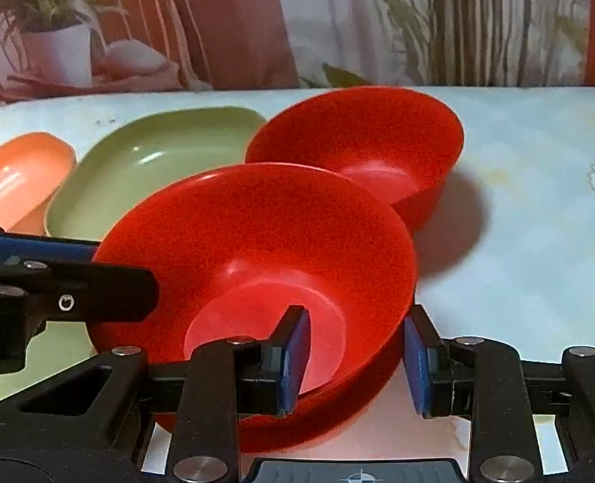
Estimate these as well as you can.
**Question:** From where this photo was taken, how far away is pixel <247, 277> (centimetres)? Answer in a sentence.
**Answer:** It's about 21.0 centimetres away.

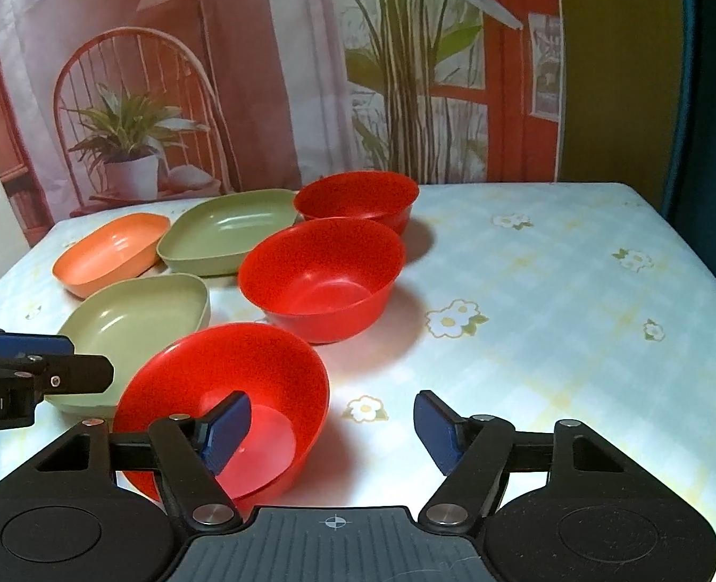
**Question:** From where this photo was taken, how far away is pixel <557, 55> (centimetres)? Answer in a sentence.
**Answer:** It's about 41.2 centimetres away.

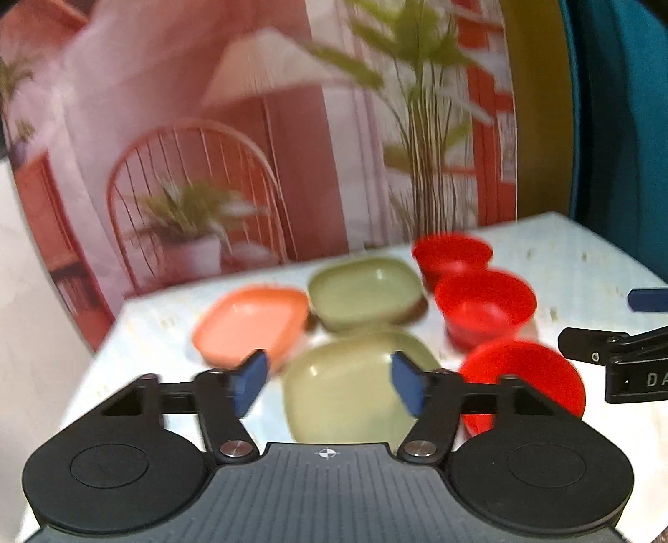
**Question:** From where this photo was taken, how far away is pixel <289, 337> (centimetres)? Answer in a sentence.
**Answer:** It's about 36.9 centimetres away.

